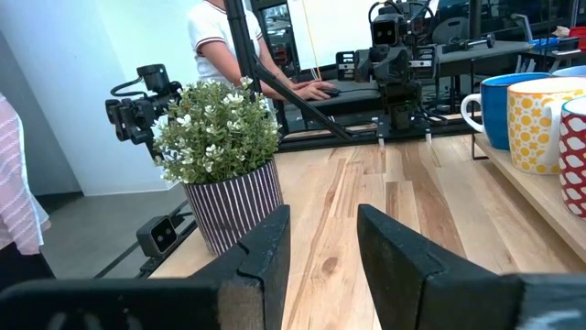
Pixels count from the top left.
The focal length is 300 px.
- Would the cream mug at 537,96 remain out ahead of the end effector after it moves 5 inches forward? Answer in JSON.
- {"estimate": true}
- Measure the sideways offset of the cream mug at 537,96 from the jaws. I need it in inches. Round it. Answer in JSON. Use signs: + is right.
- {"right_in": 10}
